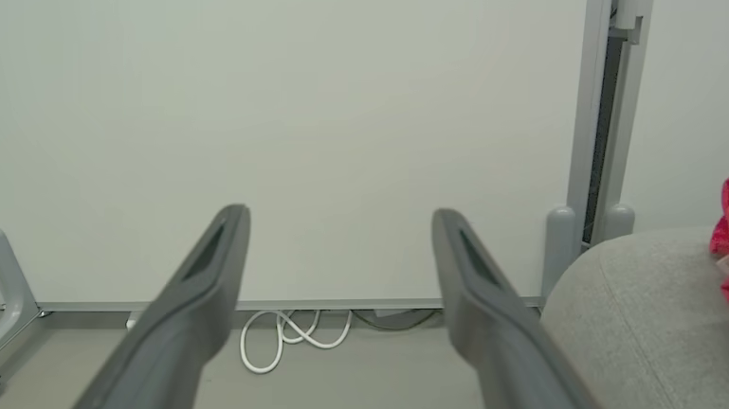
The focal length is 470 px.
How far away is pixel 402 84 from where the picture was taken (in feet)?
2.066

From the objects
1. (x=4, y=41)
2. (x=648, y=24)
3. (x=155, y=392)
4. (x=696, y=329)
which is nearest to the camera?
(x=155, y=392)

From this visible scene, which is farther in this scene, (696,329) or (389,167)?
(389,167)

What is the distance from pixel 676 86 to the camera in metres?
0.607

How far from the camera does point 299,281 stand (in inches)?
31.00

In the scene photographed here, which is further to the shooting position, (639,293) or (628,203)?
(628,203)

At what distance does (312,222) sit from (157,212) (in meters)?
0.256

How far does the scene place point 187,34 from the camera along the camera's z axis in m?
0.618

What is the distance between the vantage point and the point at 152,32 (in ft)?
2.032

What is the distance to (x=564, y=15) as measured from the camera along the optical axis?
0.580 m

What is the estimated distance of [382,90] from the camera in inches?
24.99

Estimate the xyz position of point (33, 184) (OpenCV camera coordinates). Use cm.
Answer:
(-55.2, -3.4, 73.9)

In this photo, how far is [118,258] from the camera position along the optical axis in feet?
2.604

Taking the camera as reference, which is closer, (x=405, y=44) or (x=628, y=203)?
(x=405, y=44)

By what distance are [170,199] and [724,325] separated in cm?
70.1

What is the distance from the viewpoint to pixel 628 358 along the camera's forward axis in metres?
0.318

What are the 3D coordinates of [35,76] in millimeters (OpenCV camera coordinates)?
(-490, -191, 656)

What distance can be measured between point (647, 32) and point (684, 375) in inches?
18.23

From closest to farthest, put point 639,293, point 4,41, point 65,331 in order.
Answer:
point 639,293 → point 4,41 → point 65,331

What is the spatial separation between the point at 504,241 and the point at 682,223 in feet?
0.838

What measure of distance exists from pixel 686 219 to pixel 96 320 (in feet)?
3.497

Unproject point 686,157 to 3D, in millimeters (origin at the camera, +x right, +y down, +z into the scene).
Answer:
(443, -65, 649)

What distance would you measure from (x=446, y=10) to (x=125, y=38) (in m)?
0.437
